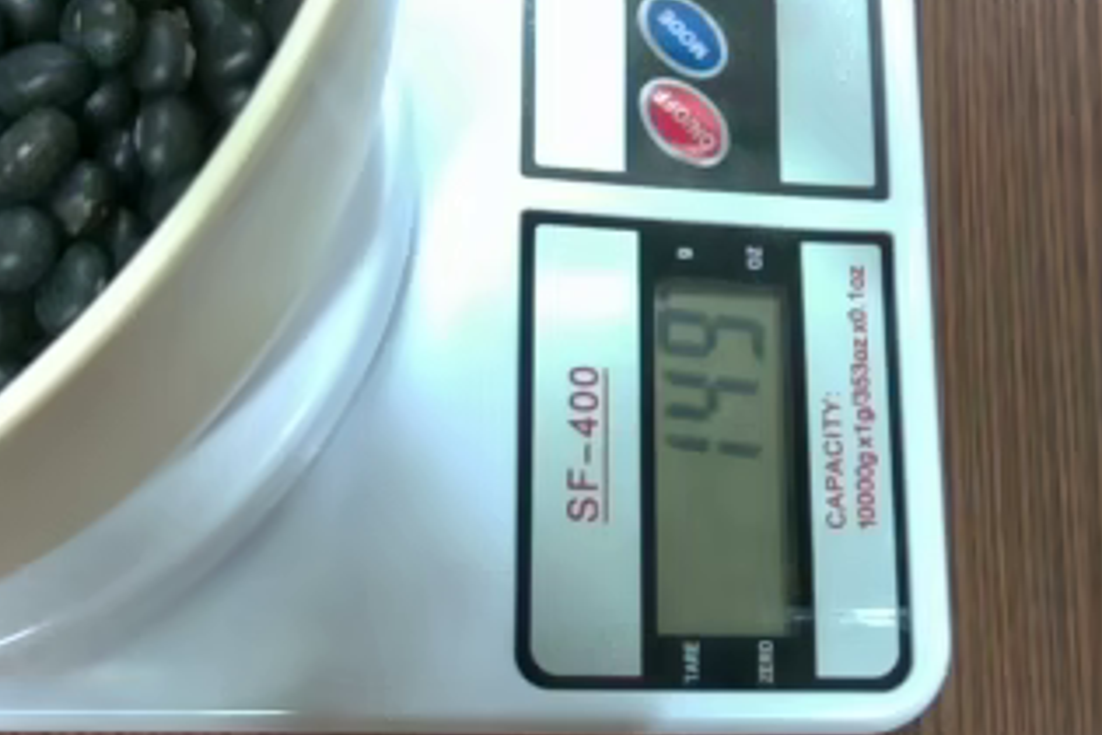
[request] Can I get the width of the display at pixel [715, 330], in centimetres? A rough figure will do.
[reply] 2 centimetres
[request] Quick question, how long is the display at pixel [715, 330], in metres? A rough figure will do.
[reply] 0.05 metres
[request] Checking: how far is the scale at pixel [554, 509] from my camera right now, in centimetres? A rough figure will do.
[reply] 16 centimetres
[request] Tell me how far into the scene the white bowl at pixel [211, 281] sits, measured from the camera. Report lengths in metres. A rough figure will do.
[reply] 0.08 metres
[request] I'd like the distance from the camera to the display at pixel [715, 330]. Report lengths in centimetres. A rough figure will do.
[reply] 16 centimetres
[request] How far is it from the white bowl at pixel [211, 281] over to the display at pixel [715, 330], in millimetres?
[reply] 94 millimetres
